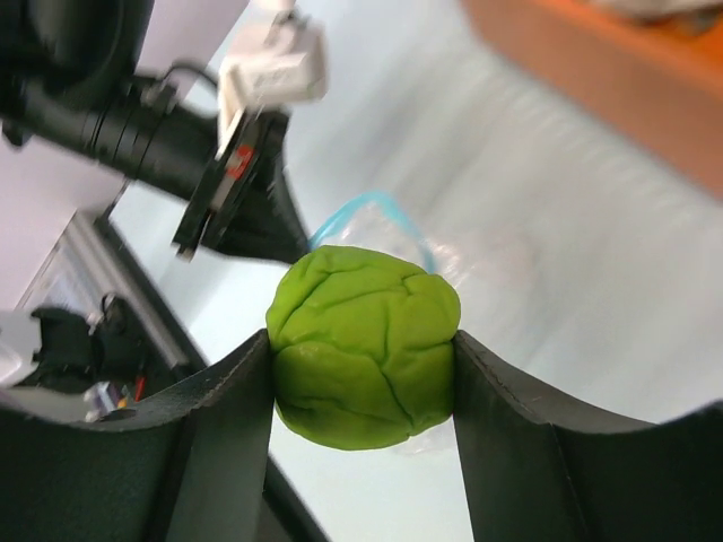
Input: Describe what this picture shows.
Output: A gripper with two dark fingers holds a lumpy green object above a pale surface, with a black and white robot arm at the upper left and part of an orange container at the upper right.
Input: Hey, how wide's the lime-green round fruit at 364,347? A rough figure will do. Say it as you would aloud.
Output: Six centimetres
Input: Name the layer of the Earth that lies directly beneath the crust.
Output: The mantle
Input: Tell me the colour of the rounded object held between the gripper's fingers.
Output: It is bright lime green.
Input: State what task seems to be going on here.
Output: The gripper seems to be picking up or moving a green object.
